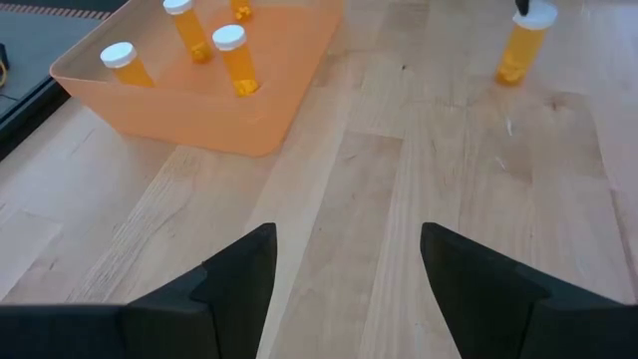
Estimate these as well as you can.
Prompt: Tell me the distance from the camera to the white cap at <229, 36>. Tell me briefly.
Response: It's about 25.5 centimetres away.

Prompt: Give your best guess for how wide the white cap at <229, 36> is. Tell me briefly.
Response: Approximately 2.6 centimetres.

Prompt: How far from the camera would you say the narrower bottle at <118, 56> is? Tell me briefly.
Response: 25.6 centimetres or so.

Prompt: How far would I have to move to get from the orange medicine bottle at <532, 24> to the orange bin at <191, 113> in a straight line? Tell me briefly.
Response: Just about 25.6 centimetres.

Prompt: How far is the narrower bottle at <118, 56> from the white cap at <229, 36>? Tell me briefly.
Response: It comes to 9.1 centimetres.

